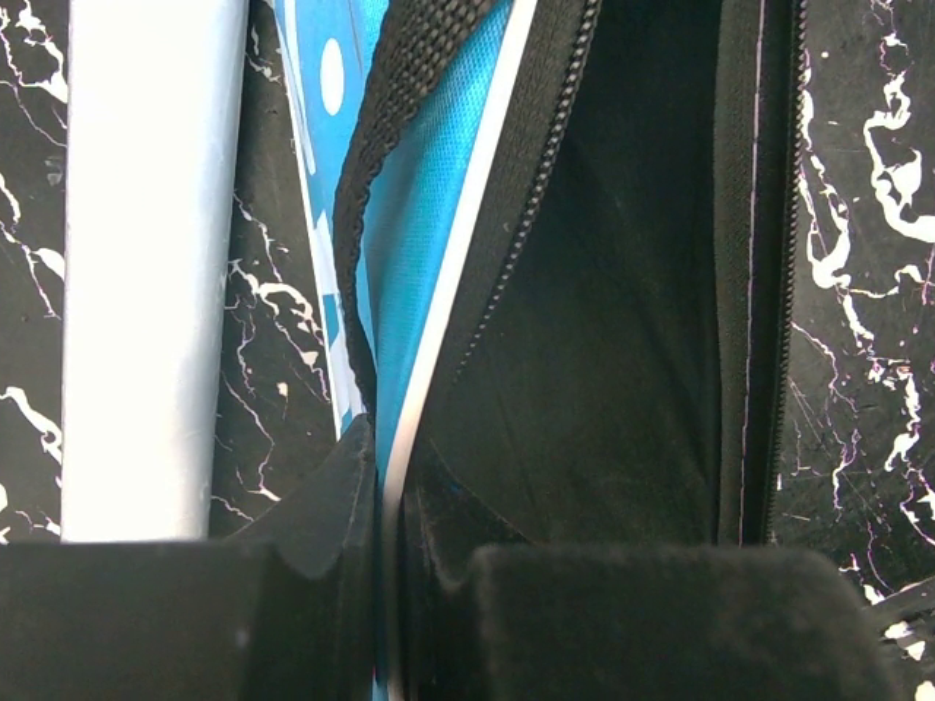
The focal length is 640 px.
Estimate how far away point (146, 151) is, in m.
0.238
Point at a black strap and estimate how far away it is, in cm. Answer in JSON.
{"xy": [417, 59], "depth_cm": 9.1}
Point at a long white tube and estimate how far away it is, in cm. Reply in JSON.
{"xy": [154, 47], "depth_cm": 22.6}
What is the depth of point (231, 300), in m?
0.305
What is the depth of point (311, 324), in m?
0.307
